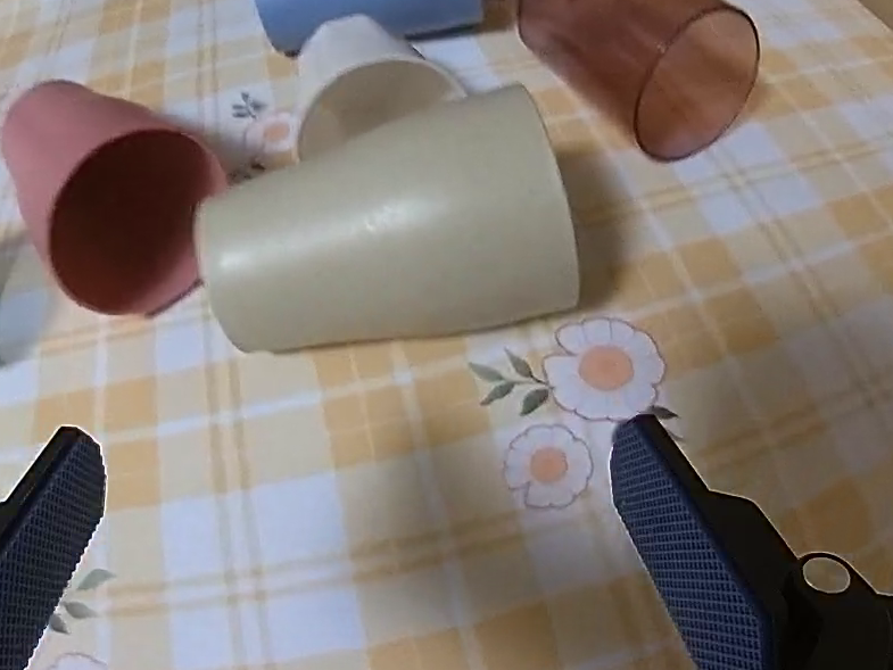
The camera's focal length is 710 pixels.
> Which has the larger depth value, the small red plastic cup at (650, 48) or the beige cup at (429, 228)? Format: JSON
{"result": "small red plastic cup"}
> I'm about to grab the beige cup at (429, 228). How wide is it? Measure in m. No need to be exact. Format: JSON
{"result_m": 0.06}
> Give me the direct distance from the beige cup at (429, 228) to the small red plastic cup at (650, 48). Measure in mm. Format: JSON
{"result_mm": 116}
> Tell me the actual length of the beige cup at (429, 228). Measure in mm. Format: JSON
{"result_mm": 105}
